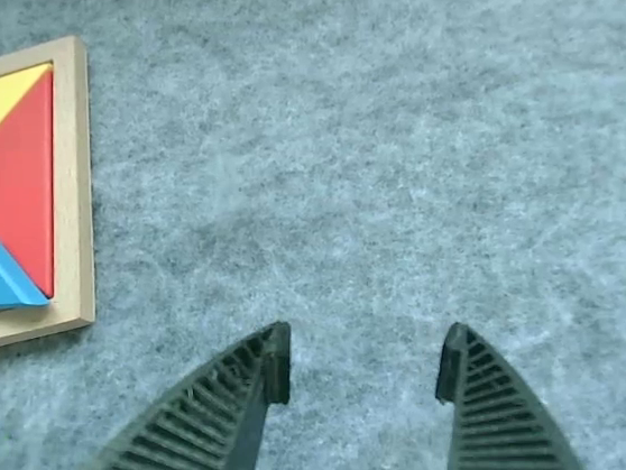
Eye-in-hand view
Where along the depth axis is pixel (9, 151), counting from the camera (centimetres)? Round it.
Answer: Estimated at 19 centimetres.
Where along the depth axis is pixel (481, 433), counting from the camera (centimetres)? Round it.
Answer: Estimated at 9 centimetres.
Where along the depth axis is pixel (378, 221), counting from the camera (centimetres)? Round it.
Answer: Estimated at 16 centimetres.
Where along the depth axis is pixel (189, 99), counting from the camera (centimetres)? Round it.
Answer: Estimated at 20 centimetres.
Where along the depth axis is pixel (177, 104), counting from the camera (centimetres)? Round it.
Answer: Estimated at 20 centimetres.
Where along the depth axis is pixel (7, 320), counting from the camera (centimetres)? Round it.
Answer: Estimated at 17 centimetres.
